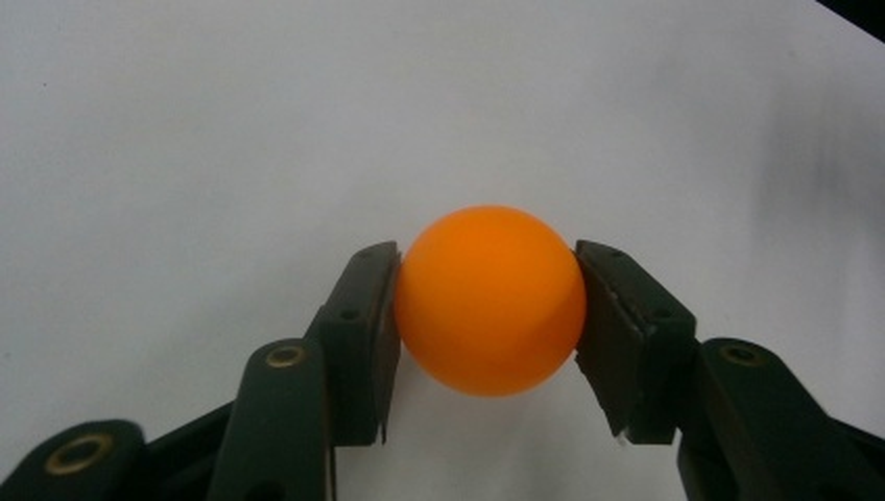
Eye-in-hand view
Find the depth of the orange ball. I need it in centimeters.
About 7.1cm
How much is the width of the orange ball (centimeters)?
About 3.5cm
